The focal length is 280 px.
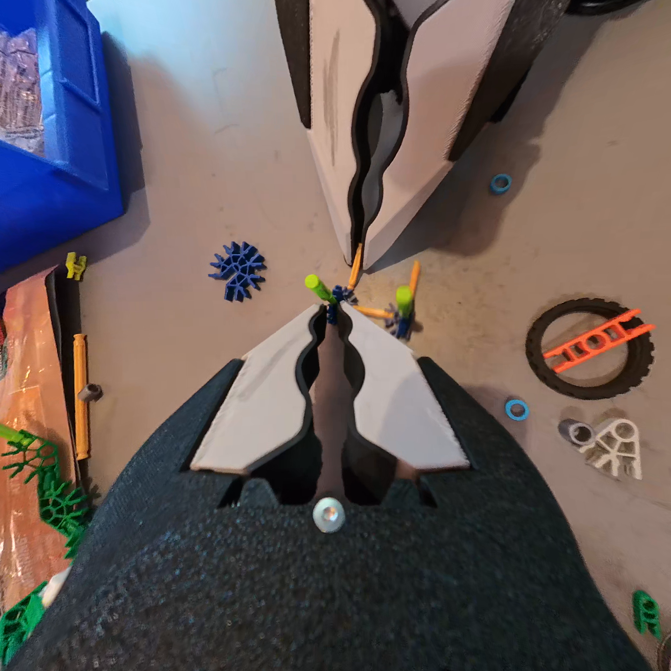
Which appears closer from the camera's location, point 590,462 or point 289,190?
point 590,462

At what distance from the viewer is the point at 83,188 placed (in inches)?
6.90

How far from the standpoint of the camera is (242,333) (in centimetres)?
17.5

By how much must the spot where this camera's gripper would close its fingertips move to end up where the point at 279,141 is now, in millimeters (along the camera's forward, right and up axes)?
(33, -37, 112)

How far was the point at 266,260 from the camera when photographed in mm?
176

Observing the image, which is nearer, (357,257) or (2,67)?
(357,257)

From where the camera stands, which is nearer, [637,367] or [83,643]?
[83,643]

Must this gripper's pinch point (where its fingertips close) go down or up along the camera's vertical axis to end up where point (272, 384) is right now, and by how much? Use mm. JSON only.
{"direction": "down", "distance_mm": 30}

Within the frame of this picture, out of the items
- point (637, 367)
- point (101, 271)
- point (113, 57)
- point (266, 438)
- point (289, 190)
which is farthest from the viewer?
point (113, 57)

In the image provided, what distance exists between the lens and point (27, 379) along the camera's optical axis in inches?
7.49

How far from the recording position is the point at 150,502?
0.057m

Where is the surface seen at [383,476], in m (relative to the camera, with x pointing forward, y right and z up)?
(0.069, 0.012, -0.035)

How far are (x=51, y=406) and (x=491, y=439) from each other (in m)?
0.256

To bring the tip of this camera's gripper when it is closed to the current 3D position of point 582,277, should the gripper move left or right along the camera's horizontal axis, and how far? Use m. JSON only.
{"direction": "right", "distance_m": 0.116}

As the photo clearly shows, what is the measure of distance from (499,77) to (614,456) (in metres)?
0.148

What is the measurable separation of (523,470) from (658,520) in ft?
0.378

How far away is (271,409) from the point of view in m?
0.077

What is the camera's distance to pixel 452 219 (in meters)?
0.151

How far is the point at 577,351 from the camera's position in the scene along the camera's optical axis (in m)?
0.130

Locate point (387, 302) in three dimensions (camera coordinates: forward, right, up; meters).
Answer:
(0.154, 0.028, 0.018)

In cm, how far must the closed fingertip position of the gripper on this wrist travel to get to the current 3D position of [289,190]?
8.6

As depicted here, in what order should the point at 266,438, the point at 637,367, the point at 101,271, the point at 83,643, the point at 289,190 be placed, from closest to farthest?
the point at 83,643 → the point at 266,438 → the point at 637,367 → the point at 289,190 → the point at 101,271

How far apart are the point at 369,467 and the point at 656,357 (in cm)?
14.2

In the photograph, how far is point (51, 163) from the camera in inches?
5.93

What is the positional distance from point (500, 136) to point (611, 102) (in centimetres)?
4.9

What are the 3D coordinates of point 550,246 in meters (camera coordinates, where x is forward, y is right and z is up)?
(0.138, 0.105, 0.043)

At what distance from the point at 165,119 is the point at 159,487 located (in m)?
0.264
